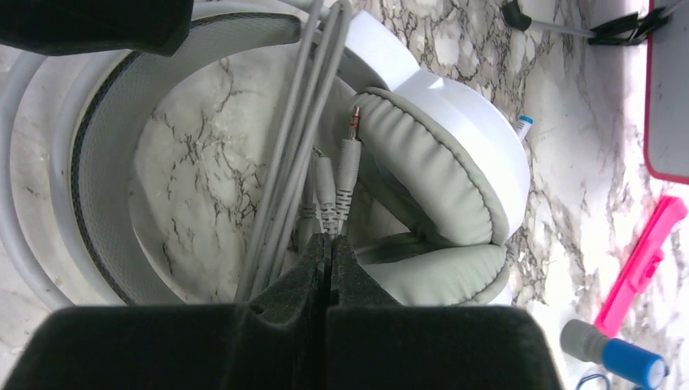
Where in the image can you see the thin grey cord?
(294, 173)

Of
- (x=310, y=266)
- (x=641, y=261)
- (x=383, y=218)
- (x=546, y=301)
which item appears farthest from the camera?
(x=641, y=261)

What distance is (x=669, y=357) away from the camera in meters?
0.389

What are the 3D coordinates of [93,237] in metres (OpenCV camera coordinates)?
(-0.091, 0.015, 0.126)

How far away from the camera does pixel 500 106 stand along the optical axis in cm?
26.5

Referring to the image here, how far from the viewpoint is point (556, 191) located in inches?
11.69

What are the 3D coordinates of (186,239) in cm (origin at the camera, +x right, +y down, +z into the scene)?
(-8.4, 2.2, 18.5)

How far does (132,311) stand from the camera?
0.109 ft

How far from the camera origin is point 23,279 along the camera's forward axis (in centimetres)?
14.5

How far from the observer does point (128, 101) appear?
0.469 feet

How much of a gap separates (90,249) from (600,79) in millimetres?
387

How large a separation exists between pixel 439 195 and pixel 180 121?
135 mm

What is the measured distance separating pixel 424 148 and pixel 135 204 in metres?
0.143

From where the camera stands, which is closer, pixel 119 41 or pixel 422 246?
pixel 119 41

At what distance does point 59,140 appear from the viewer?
0.157 meters

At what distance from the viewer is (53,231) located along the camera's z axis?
162 millimetres

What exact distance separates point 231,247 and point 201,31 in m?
0.108

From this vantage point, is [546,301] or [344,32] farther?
[546,301]
